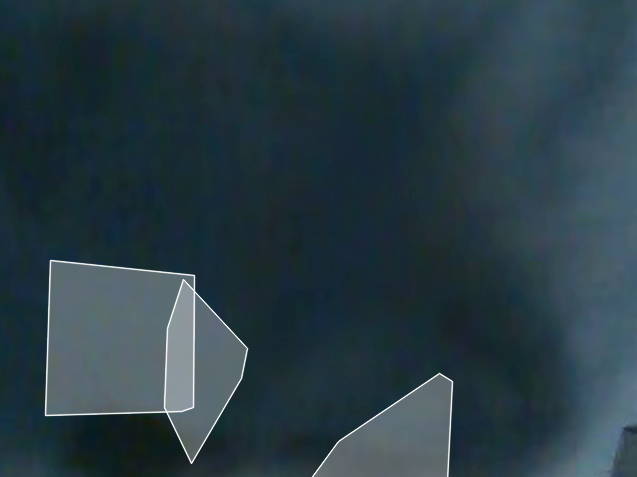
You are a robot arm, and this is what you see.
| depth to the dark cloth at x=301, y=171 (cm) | 11 |
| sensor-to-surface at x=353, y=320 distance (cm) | 12 |
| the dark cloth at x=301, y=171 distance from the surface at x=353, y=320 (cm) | 3 |
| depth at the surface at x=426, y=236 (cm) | 12 |
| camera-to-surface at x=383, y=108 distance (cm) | 11 |
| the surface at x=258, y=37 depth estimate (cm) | 11 |
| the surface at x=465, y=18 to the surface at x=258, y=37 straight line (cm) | 3 |
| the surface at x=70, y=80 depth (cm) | 11 |
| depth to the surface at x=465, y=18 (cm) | 11 |
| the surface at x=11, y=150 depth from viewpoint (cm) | 12 |
